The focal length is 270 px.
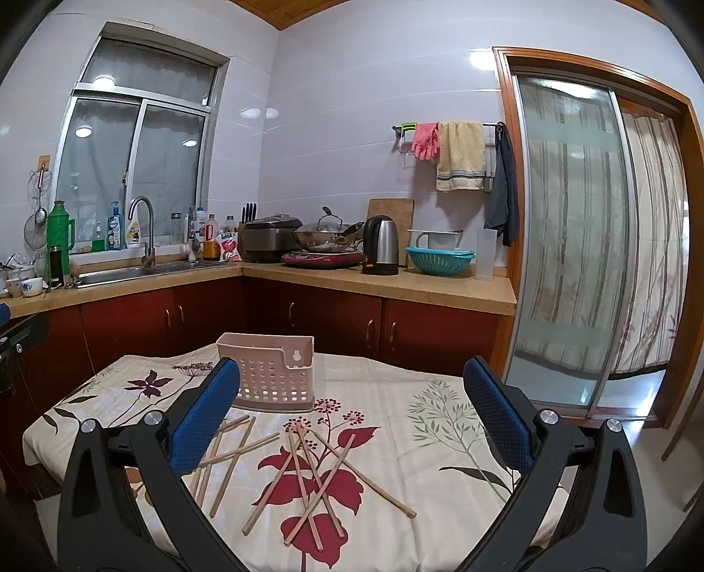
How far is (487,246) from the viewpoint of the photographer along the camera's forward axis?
100.9 cm

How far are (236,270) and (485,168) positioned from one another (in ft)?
4.191

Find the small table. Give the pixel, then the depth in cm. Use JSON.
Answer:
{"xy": [440, 440], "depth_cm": 41.9}

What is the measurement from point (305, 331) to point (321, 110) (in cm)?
143.9

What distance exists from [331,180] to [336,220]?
0.529 metres

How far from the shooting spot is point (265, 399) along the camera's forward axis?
48.9cm

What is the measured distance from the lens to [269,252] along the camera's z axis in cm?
133.5

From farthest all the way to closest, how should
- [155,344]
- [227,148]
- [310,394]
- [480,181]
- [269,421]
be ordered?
1. [227,148]
2. [480,181]
3. [155,344]
4. [310,394]
5. [269,421]

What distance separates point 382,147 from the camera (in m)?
1.392

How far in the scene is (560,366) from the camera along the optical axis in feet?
4.155

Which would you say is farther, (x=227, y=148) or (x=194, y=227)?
(x=227, y=148)

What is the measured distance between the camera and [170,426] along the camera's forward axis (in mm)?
62

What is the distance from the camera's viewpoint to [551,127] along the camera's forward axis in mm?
1076

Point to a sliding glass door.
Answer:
[594, 242]

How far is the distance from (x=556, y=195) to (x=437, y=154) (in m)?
0.767

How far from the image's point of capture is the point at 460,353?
0.785 m

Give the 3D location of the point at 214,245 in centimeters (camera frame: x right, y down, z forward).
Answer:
(-80.3, -22.3, 142.6)

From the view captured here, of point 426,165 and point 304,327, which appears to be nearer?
point 304,327

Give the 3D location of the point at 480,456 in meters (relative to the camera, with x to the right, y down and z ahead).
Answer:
(0.222, 0.301, 0.365)
